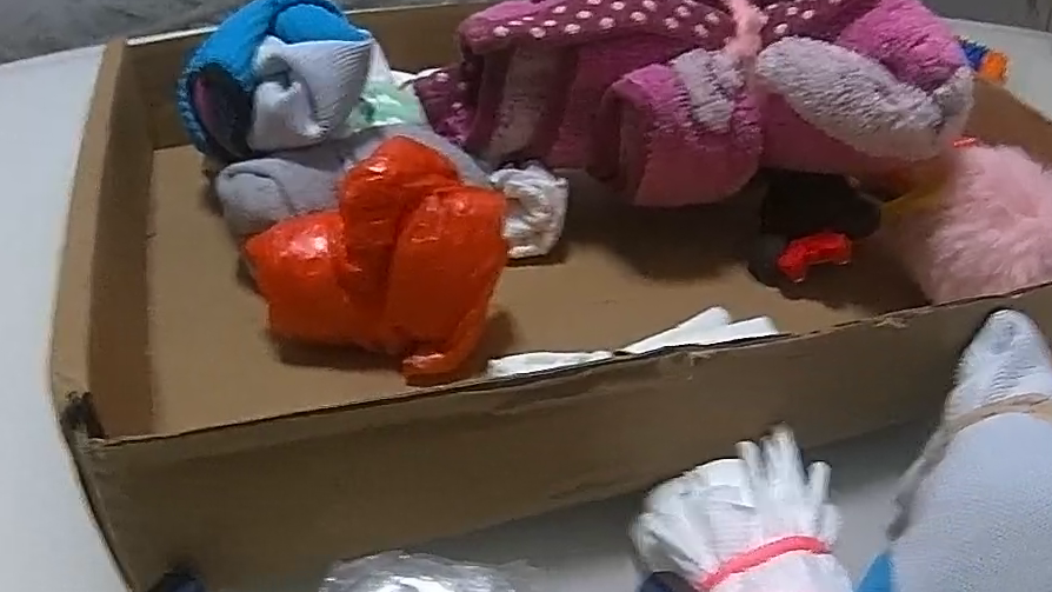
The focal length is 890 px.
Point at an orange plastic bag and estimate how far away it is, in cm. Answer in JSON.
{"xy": [398, 271], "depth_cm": 19.4}
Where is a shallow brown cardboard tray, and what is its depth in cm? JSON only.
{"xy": [227, 457], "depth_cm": 14.1}
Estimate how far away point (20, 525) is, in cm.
18.3
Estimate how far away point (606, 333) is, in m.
0.227
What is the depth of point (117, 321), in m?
0.184
